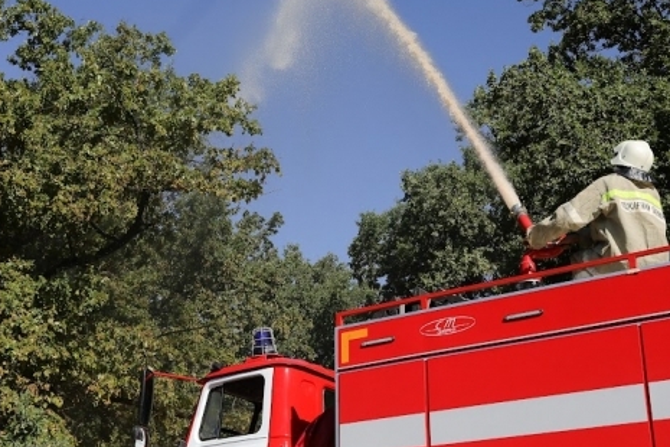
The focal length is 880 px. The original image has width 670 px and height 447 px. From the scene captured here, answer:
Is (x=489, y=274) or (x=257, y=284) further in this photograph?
(x=257, y=284)

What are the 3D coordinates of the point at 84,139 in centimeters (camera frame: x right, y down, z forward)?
(-500, -168, 1756)

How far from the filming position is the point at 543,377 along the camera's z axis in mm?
5608

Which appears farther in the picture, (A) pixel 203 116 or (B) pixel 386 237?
(B) pixel 386 237

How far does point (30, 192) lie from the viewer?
1621 cm

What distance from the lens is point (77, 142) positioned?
1749 centimetres

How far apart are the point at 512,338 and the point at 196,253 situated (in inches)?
1284

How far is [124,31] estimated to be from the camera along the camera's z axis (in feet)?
84.3

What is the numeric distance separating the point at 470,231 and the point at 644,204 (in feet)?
73.4

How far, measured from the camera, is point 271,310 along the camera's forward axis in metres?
40.0

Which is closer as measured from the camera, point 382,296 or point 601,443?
point 601,443

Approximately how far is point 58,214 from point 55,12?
5.56 metres

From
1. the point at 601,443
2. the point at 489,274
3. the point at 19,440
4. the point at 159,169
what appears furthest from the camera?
the point at 489,274

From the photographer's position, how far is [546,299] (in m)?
5.79

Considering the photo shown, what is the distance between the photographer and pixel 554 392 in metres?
5.54

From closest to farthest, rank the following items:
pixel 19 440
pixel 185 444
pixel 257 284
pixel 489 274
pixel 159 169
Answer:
pixel 185 444 → pixel 19 440 → pixel 159 169 → pixel 489 274 → pixel 257 284

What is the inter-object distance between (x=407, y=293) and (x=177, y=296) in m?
9.15

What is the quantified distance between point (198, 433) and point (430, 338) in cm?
275

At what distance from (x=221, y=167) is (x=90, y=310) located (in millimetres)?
4833

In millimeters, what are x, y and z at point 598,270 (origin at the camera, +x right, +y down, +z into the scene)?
(1907, 339, 6408)

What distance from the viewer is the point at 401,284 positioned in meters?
32.8

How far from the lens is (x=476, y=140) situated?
30.2 feet

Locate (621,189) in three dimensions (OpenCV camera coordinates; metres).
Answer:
(2.16, -0.25, 6.70)
